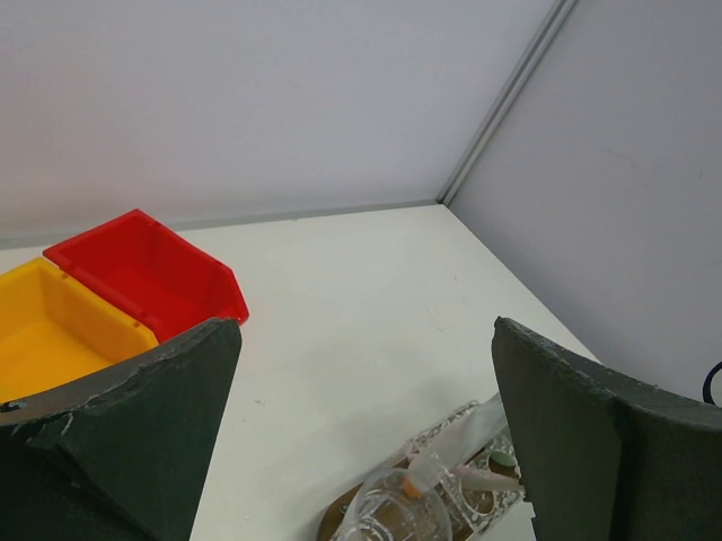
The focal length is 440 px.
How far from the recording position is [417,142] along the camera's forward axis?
860 mm

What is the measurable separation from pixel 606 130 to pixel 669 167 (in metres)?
0.12

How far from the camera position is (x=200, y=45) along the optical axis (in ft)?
1.65

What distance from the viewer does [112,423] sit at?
0.08 metres

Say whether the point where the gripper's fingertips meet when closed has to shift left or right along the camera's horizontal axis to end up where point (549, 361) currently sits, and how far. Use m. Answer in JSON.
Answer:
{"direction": "right", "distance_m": 0.043}

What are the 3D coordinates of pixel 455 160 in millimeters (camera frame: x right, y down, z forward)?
(208, -254, 979)

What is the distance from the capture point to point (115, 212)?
592 millimetres

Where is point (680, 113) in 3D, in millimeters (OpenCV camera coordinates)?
(508, -257, 695)

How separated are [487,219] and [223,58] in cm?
65.6

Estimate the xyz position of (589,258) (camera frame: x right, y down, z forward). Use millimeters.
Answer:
(435, -31, 838)

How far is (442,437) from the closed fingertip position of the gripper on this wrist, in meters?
0.29

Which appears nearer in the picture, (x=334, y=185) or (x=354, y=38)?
(x=354, y=38)

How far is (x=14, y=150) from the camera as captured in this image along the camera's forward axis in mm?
470

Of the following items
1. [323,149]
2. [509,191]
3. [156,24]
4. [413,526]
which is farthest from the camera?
[509,191]

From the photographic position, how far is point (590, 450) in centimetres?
8.2

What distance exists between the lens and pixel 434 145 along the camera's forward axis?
89.7 cm

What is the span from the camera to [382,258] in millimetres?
776

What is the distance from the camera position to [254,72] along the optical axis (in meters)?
0.56

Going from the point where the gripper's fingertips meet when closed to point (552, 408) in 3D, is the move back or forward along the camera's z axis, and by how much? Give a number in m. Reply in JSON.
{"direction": "back", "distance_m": 0.050}

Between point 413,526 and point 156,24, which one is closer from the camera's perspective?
point 413,526

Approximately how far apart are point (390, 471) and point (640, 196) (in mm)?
665

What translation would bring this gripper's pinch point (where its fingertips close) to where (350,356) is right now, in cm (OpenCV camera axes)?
(-1.5, 9.1, 44.2)

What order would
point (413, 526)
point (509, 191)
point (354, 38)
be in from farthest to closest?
point (509, 191) → point (354, 38) → point (413, 526)

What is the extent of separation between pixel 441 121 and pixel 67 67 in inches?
24.26

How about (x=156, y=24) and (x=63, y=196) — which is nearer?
(x=156, y=24)

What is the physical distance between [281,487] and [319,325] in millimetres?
226

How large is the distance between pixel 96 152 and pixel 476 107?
681 millimetres
